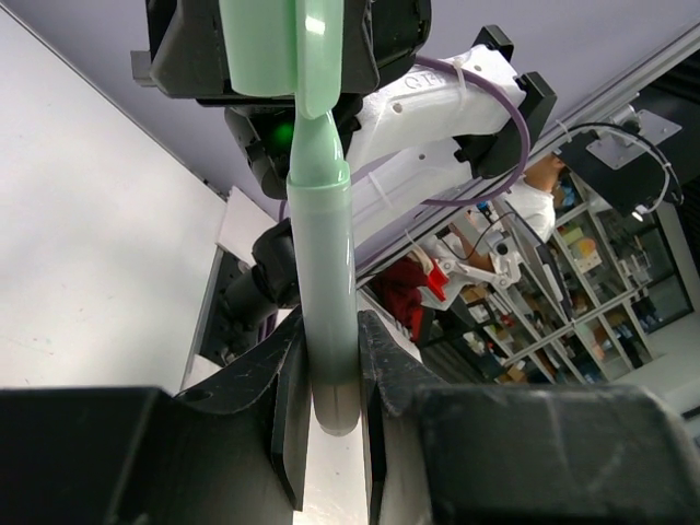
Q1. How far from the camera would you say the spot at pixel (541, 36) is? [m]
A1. I'd estimate 0.653 m.

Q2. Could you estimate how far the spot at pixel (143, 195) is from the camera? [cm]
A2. The spot at pixel (143, 195) sits about 53.9 cm away.

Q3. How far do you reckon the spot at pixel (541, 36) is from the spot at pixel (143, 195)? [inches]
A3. 24.7 in or so.

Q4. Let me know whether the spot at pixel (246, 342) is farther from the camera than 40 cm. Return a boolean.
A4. true

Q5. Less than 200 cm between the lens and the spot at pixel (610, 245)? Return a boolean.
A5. false

